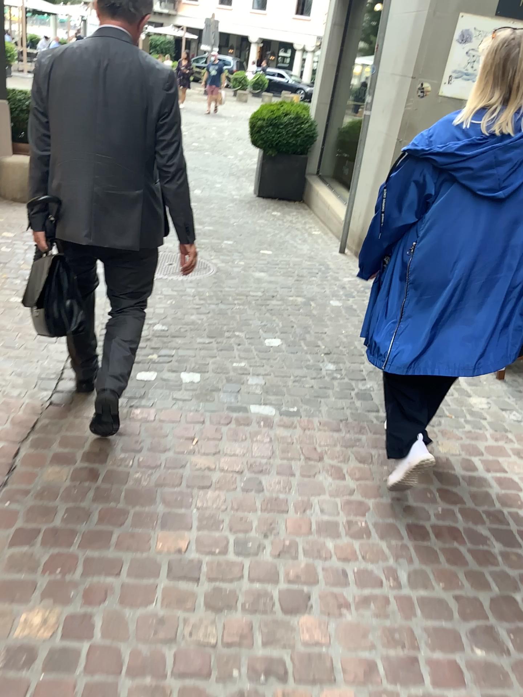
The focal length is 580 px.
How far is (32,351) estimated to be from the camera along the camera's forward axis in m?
2.90

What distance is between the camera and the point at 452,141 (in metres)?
1.76

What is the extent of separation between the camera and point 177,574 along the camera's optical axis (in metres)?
1.69

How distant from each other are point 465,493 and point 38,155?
2008 millimetres

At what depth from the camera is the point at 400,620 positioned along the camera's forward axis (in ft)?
5.32

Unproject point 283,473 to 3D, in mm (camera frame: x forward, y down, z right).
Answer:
(2211, 507, 87)

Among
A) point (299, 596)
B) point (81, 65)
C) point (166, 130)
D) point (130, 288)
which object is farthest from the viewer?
point (130, 288)

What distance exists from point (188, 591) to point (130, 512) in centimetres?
38

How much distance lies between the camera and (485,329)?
1849 millimetres

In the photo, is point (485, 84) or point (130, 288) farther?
point (130, 288)

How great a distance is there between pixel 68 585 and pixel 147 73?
162cm

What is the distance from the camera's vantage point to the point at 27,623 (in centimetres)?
149

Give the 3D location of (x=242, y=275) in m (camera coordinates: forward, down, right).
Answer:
(4.42, -0.50, -0.14)

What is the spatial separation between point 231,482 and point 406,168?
1.25 metres

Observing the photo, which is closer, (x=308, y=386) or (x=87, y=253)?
(x=87, y=253)

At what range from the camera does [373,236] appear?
78.7 inches

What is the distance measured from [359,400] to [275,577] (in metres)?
1.26

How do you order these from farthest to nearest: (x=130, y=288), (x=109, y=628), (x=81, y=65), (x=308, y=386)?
(x=308, y=386)
(x=130, y=288)
(x=81, y=65)
(x=109, y=628)

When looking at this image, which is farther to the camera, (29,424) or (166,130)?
(29,424)

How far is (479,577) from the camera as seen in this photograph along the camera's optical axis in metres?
1.82

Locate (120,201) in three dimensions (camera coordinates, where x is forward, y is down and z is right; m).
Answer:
(2.04, -0.49, -0.49)

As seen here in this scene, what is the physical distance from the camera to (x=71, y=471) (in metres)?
2.08

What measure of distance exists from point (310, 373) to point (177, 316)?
0.99m
